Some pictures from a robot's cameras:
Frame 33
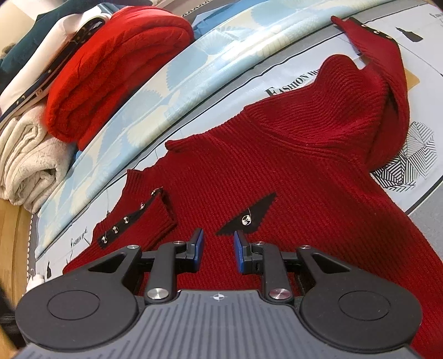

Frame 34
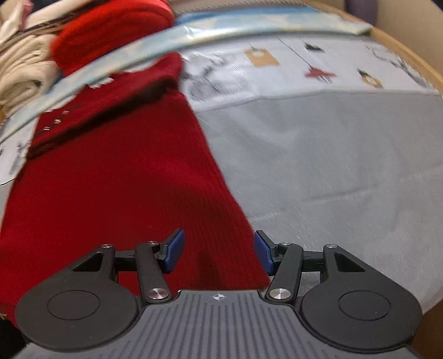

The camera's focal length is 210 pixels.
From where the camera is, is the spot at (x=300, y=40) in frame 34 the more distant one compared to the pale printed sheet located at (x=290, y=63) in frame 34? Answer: yes
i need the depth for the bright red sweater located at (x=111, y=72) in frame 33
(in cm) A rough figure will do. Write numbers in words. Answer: forty-eight centimetres
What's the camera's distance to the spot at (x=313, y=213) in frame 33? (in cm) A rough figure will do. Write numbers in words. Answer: twenty centimetres
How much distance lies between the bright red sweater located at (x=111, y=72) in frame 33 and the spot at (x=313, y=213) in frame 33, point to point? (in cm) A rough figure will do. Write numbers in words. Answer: sixty-one centimetres
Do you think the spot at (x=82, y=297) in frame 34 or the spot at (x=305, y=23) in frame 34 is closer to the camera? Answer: the spot at (x=82, y=297) in frame 34
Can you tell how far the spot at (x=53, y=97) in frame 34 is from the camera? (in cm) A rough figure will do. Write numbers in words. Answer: fifty-nine centimetres
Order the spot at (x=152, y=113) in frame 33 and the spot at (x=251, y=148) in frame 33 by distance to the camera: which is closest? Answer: the spot at (x=251, y=148) in frame 33
